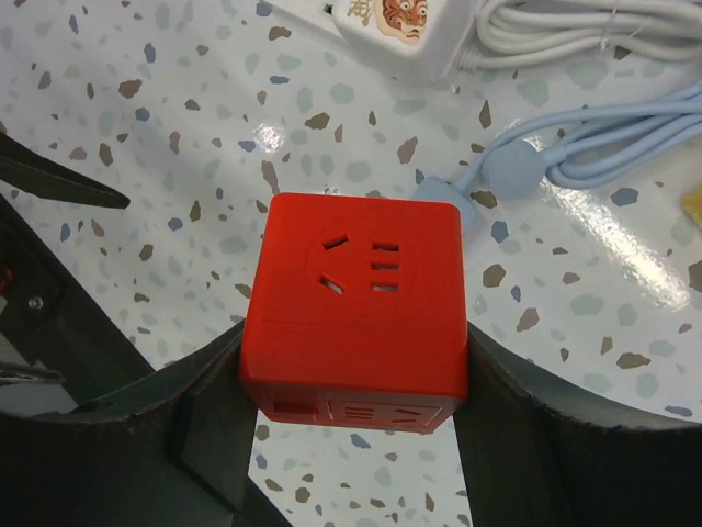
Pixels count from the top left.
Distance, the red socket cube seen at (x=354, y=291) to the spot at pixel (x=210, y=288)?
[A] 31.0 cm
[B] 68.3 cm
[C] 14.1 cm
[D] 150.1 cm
A

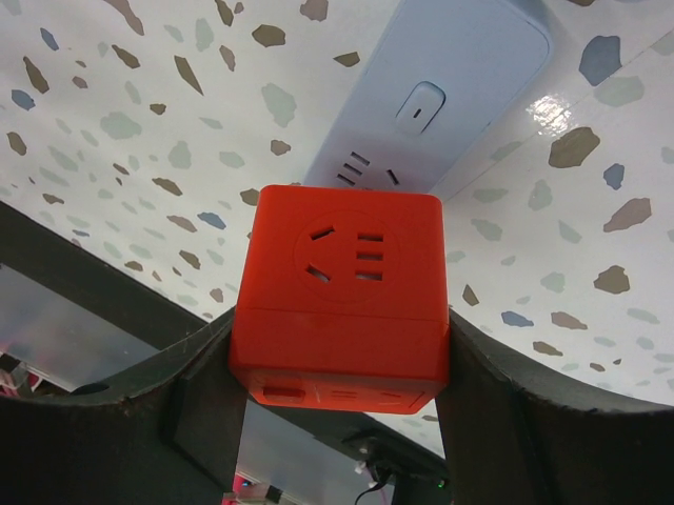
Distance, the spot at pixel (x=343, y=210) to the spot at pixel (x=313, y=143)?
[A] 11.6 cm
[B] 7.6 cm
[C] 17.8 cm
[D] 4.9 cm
B

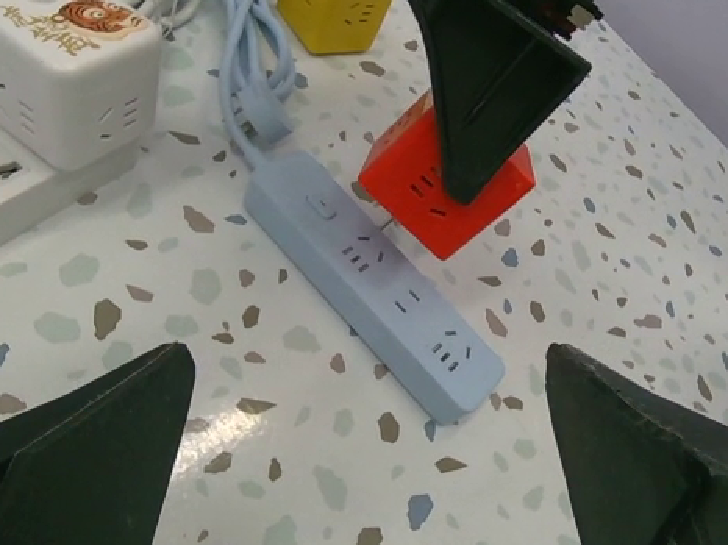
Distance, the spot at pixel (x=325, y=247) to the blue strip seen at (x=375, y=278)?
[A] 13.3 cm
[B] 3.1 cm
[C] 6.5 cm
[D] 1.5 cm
B

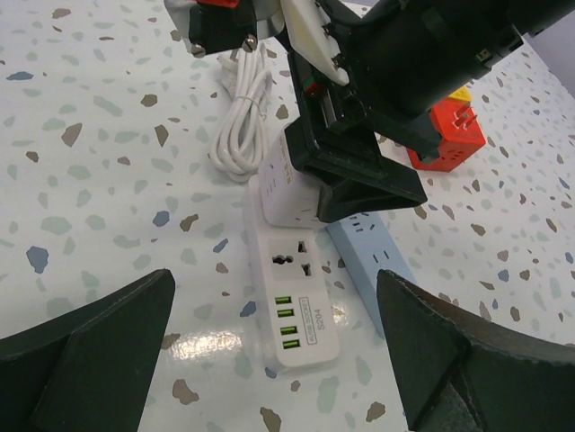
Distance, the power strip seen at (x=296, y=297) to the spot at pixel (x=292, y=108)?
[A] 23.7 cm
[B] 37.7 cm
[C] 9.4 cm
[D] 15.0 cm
A

